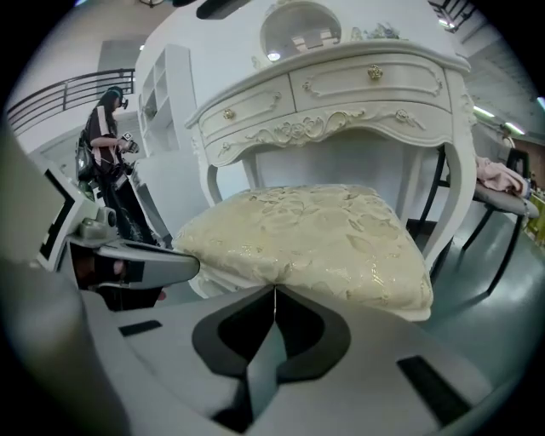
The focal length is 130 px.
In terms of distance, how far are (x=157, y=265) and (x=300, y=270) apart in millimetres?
125

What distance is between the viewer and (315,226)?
0.420 feet

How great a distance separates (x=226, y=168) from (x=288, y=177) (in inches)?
21.09

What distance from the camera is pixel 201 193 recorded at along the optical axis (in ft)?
3.44

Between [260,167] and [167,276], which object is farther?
[260,167]

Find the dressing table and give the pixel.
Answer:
(341, 93)

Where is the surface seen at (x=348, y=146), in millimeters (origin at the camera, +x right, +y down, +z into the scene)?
(375, -381, 543)

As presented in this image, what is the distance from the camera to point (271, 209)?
16.9 centimetres

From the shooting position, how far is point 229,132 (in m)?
0.36

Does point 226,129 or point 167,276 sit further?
point 226,129

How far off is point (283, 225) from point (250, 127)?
0.35 meters

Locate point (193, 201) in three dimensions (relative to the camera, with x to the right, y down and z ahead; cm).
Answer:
(-68.8, -17.4, 99.7)

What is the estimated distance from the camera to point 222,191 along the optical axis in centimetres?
114.4

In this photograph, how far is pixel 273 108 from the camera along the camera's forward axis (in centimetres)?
28.5

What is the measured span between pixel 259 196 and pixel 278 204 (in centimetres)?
6.3

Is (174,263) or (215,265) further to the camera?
(215,265)

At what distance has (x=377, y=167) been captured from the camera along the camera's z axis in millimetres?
528

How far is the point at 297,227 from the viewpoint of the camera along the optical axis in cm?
13.1
